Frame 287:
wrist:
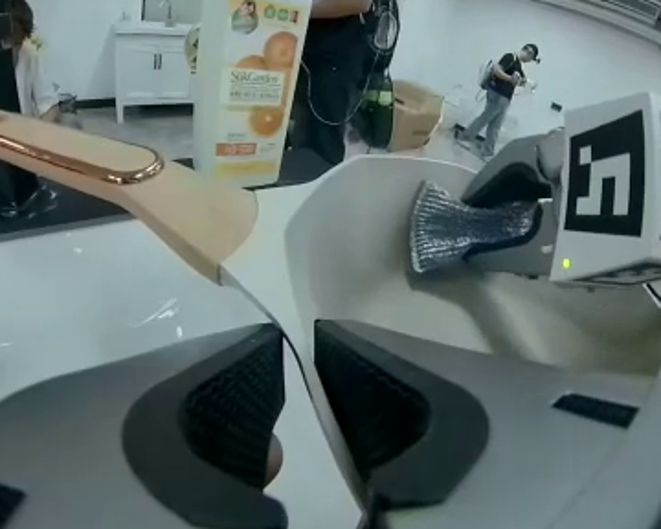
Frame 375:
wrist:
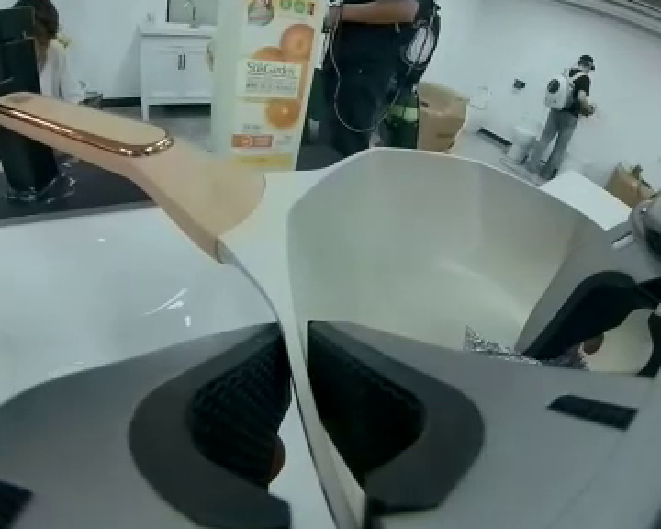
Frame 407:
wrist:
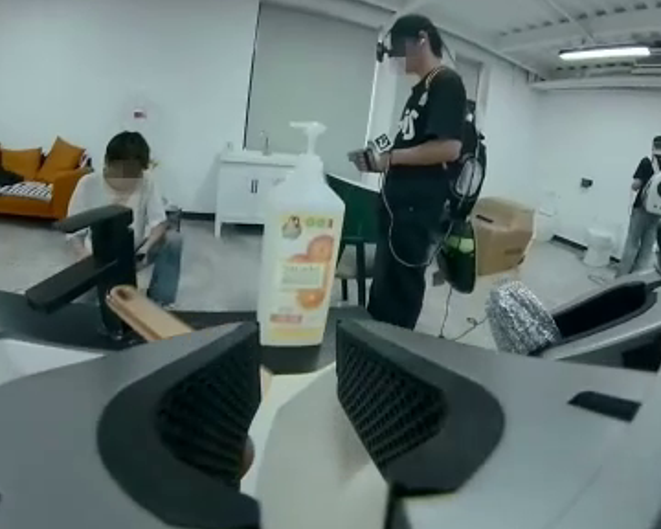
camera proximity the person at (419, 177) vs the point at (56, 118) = person at (419, 177)
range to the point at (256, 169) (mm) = 2323
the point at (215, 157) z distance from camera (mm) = 2510
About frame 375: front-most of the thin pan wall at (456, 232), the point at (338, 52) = thin pan wall at (456, 232)
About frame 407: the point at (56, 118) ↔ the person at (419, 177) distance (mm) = 3260
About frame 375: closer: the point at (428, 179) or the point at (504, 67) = point at (428, 179)
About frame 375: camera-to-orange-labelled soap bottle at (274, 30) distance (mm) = 177
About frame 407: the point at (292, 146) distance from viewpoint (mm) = 2835
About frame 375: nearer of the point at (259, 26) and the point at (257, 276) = point at (257, 276)
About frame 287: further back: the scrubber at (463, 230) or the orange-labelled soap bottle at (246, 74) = scrubber
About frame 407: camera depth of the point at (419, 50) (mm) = 883
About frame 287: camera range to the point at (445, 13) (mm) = 3045
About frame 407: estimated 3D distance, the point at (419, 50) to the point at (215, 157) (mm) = 2270
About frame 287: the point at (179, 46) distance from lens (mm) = 1497
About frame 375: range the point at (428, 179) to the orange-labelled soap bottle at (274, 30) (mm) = 189
